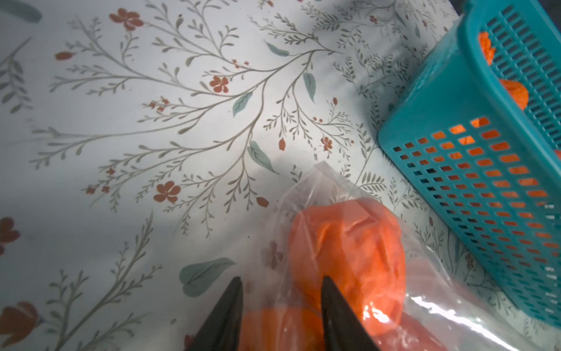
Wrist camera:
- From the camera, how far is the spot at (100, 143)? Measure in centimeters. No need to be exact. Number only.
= 12
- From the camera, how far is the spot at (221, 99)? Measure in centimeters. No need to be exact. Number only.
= 16
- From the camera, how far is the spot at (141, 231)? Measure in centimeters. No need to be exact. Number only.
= 12
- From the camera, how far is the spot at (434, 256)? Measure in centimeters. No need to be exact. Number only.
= 20
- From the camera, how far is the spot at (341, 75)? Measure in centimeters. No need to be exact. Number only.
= 22
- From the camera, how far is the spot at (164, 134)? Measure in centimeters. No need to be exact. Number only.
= 14
